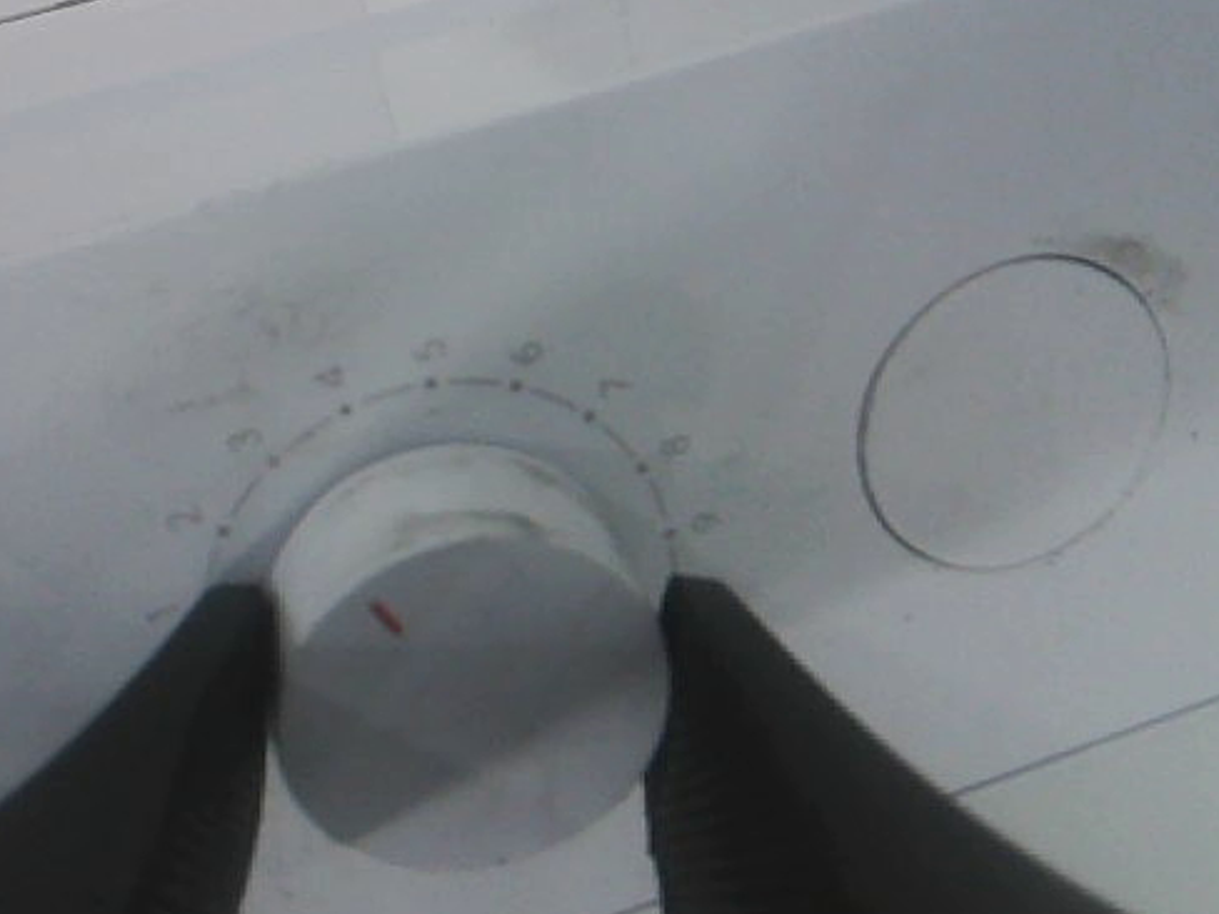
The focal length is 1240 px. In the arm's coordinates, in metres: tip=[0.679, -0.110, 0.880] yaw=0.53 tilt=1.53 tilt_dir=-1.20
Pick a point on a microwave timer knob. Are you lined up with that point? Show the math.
Microwave timer knob: at (450, 725)
Going straight down, the gripper lands at: (452, 687)
Gap right in the picture ≈ -0.002 m
Gap up in the picture ≈ 0.010 m (measured in the arm's xy plane; from this camera angle, the point appears below the landing spot)
Picture right, in the arm's axes = (cos(yaw), sin(yaw)) = (cos(0.53), sin(0.53)) = (0.863, 0.506)
Picture up, in the arm's axes = (-sin(yaw), cos(yaw)) = (-0.506, 0.863)
Move = gap right × picture right + gap up × picture up = -0.002 × (0.863, 0.506) + 0.010 × (-0.506, 0.863) = (-0.007, 0.008) m
Goal = tip + move = (0.679, -0.110) + (-0.007, 0.008) = (0.672, -0.102) m
Distance to move = √((-0.007)² + 0.008²) = 0.011 m
Lined up (within 0.02 m)? 0.011 < 0.02, so yes
